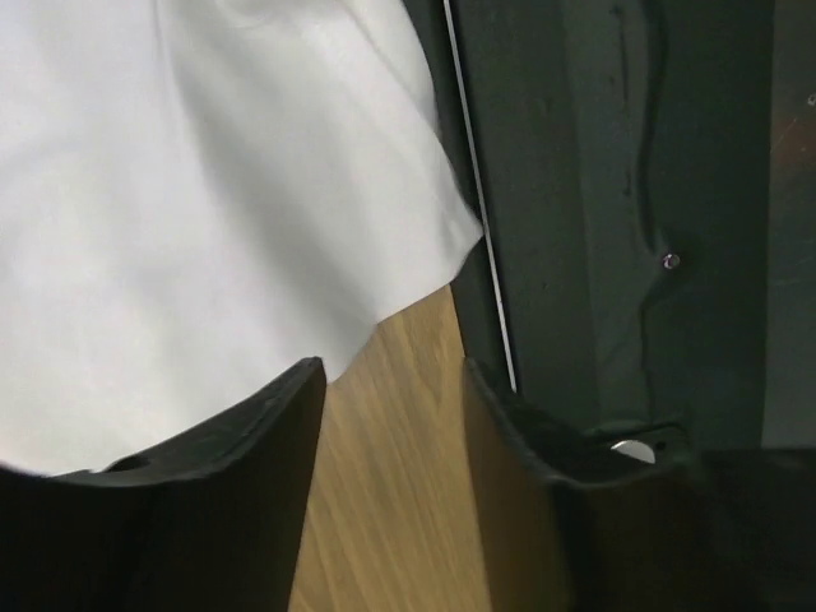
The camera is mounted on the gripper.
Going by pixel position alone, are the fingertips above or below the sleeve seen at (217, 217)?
In the 2D image, the fingertips are below the sleeve seen at (217, 217).
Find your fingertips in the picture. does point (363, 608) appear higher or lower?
Point (363, 608) is lower in the picture.
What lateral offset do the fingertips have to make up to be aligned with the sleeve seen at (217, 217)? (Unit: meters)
In the left-right direction, the sleeve seen at (217, 217) is displaced from the claw by 0.072 meters left.
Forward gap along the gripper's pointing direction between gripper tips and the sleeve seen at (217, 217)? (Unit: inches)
The fingertips would draw even with the sleeve seen at (217, 217) after a forward move of 2.9 inches.
